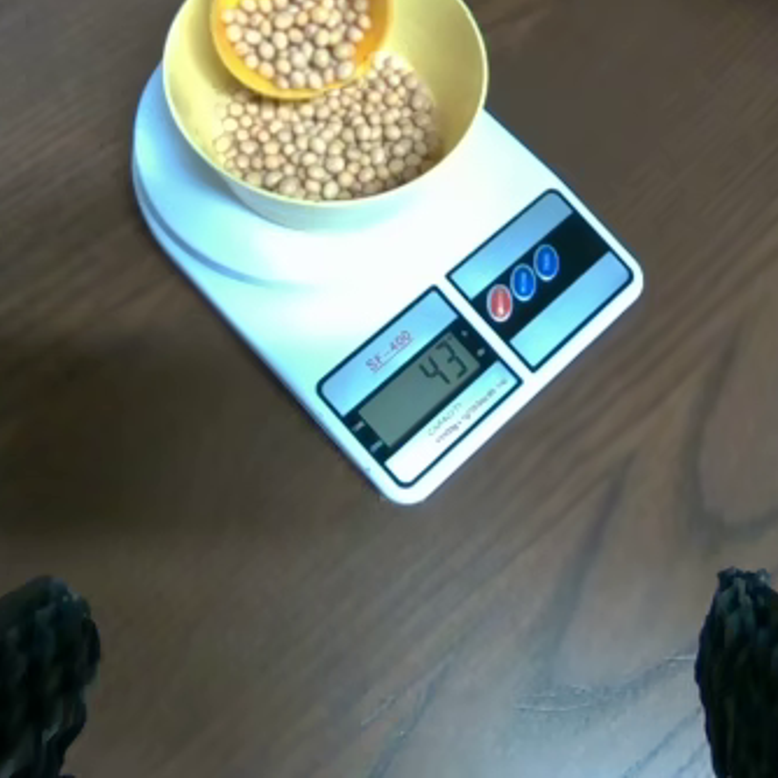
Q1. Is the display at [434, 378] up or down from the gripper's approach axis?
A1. Down.

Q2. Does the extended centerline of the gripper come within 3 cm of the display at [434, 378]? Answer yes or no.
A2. No.

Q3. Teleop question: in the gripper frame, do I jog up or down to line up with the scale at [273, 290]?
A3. Down.

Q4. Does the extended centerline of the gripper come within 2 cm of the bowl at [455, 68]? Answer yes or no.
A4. No.

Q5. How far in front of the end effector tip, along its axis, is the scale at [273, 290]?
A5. Approximately 8.8 in.

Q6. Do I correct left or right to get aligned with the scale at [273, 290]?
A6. Left.

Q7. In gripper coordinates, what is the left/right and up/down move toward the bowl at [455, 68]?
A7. Right by 0.8 in; up by 1.7 in.

